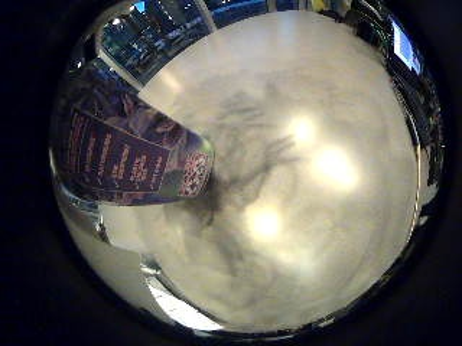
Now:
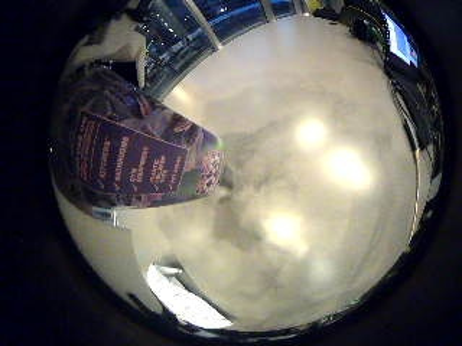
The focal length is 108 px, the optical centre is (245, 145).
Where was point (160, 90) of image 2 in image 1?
[151, 76]
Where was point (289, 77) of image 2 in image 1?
[287, 69]
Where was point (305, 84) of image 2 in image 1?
[303, 78]
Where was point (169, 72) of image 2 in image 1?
[162, 59]
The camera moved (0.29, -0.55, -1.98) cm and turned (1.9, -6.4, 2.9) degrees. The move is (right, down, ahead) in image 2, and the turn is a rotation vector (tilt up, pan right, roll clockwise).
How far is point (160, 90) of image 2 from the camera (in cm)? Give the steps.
Same point in image 1: (151, 76)
Lens distortion: too large to triangulate
Estimated depth ≈ 127.2 cm
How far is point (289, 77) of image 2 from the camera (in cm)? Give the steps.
Same point in image 1: (287, 69)
Lens distortion: too large to triangulate
Estimated depth ≈ 19.7 cm
